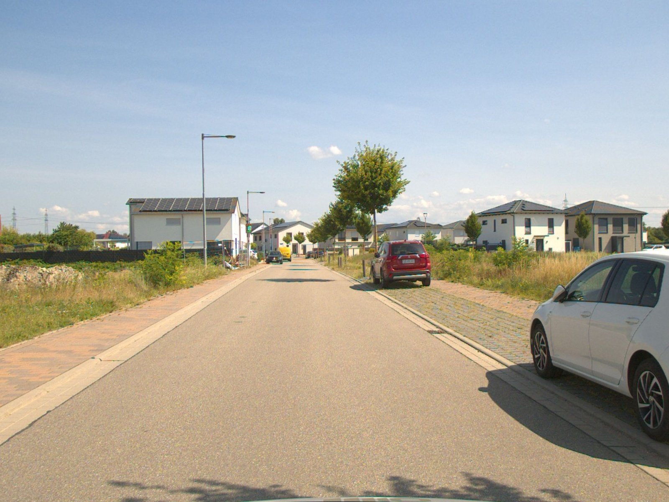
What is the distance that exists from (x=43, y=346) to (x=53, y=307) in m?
6.44

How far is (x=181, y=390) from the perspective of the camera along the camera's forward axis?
284 inches

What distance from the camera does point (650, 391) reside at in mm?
5621

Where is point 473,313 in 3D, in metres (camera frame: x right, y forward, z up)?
(3.11, 15.01, -1.33)

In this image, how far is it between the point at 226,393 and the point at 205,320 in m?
7.26

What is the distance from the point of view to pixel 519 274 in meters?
22.1

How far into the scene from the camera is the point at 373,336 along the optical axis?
38.4ft

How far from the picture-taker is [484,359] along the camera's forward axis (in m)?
9.48

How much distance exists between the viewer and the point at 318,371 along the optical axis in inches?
333

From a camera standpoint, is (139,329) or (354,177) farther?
(354,177)

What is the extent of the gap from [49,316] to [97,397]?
26.5 feet

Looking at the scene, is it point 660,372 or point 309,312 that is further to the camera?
point 309,312

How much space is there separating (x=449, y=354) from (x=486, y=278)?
1378cm

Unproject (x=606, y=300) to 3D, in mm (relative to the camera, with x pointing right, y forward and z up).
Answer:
(2661, 6592, -465)

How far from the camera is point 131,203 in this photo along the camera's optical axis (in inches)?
3152

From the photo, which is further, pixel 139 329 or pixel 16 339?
pixel 139 329

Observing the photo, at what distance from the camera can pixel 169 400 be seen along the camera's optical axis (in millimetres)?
6797

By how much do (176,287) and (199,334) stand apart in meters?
11.7

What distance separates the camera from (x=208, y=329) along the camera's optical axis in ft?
41.4

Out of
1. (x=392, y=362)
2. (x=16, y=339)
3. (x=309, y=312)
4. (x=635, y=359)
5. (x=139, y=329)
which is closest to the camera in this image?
(x=635, y=359)

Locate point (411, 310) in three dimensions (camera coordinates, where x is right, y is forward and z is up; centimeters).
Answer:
(189, 1658, -140)

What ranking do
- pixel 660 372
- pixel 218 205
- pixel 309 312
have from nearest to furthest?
1. pixel 660 372
2. pixel 309 312
3. pixel 218 205

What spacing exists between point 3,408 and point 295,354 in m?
4.34
